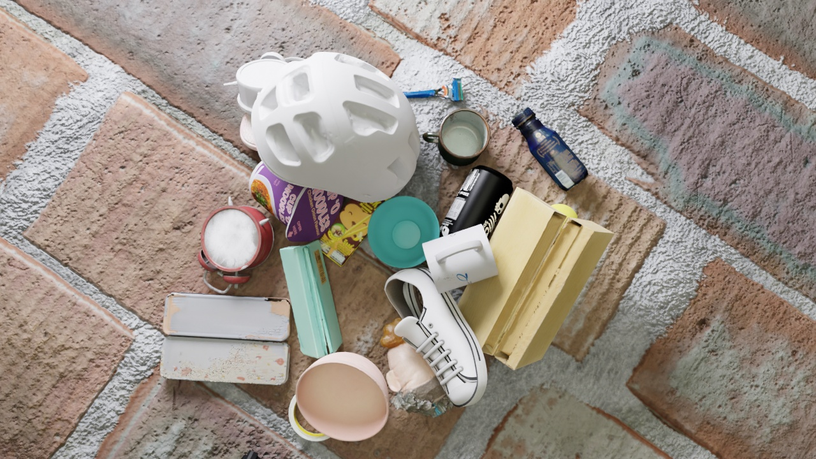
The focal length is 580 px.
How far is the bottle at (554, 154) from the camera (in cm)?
101.5
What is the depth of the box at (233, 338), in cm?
99.5
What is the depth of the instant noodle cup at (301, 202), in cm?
96.8
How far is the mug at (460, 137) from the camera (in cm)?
100.2
